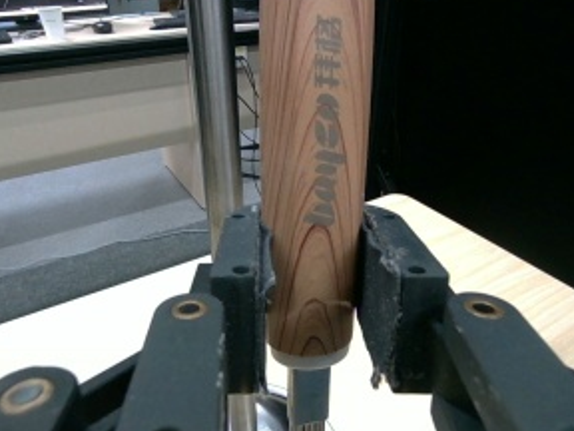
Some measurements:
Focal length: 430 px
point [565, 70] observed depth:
943 mm
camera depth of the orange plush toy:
Can't see any orange plush toy
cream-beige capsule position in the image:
Cream-beige capsule not visible
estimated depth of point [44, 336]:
431 mm
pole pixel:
[212, 98]
